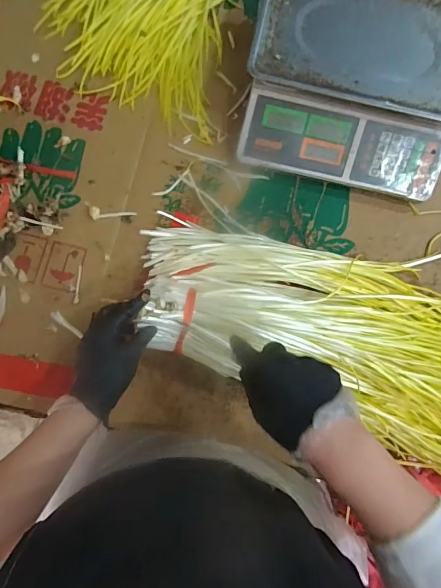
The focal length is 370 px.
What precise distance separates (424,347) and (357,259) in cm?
16.7

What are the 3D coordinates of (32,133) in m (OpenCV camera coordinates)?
(-0.302, -0.259, 0.600)

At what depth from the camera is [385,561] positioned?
0.303 metres

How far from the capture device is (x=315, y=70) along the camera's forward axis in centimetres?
56.4

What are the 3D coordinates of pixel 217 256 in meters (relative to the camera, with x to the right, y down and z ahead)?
(-0.005, -0.058, 0.581)

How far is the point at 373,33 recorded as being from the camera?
0.591 meters

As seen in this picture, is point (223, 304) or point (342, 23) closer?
point (223, 304)

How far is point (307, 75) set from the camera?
0.560 metres

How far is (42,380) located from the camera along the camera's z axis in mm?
539

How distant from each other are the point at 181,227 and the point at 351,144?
304 millimetres

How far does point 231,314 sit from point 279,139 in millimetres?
302

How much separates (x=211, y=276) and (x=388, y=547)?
38.9 cm

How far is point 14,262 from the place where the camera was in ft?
1.848

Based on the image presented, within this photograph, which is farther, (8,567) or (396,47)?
(396,47)

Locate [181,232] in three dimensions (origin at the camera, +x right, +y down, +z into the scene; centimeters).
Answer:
(-6.3, -9.8, 59.8)

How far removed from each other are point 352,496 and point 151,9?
0.750 m

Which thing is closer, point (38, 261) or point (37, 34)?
point (38, 261)

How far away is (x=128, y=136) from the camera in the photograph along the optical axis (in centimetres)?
62.3

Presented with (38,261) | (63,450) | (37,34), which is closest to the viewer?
(63,450)

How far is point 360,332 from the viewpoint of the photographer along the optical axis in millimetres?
528

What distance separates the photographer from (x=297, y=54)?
0.568 metres

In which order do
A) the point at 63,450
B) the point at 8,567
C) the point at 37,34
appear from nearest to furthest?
the point at 8,567 < the point at 63,450 < the point at 37,34

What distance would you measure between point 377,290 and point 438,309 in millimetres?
106
